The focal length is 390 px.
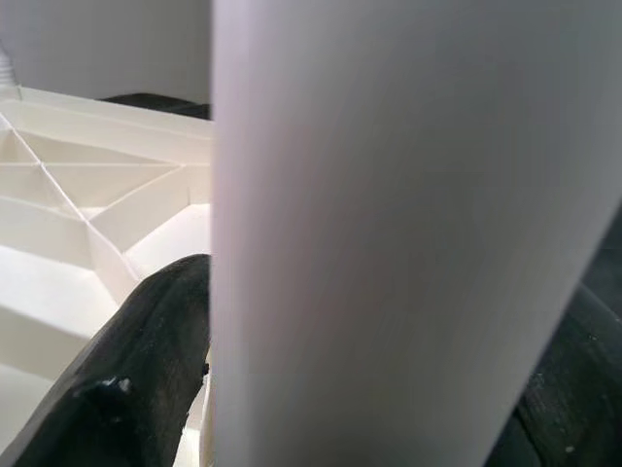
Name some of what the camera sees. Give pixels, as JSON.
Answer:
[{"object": "leg", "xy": [408, 224]}]

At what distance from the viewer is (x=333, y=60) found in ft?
0.162

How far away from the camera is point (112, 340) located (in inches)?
2.43

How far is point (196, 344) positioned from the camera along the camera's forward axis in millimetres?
73

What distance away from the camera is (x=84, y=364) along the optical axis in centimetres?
5.9

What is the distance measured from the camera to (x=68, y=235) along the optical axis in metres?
0.243

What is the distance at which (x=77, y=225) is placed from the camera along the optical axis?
24.1 centimetres

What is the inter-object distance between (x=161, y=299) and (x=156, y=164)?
0.916ft

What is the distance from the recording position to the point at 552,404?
0.062 meters

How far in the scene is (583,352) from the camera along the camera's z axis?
59mm

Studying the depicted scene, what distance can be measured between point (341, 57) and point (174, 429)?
6.6 cm

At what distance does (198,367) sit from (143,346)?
1.9cm

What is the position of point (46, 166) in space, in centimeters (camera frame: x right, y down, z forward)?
(-20.3, -4.6, 29.4)

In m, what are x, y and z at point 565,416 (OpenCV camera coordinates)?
(0.040, 0.029, 0.060)

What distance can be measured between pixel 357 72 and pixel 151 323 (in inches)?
1.98
